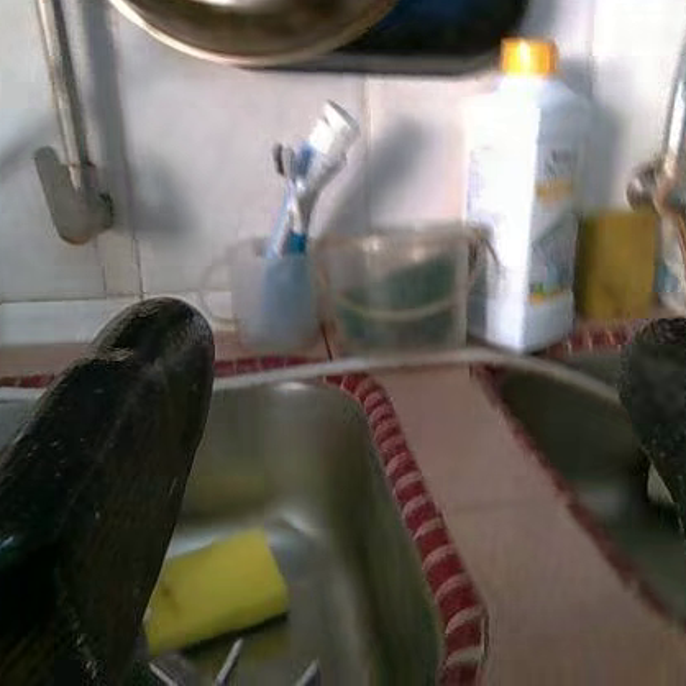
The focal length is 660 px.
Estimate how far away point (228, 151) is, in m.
0.523
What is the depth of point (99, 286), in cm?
53.8
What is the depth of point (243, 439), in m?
0.496
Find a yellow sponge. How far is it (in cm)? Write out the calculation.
Pixel: (217, 588)
Edge pixels: (194, 550), (225, 633)
Size in pixels = √((225 − 194)² + (633 − 550)²) = 89 px
Physical size ≈ 6.6 cm
Depth = focal length × physical size ÷ size in pixels = 660 × 6.6 ÷ 89 = 48.9 cm
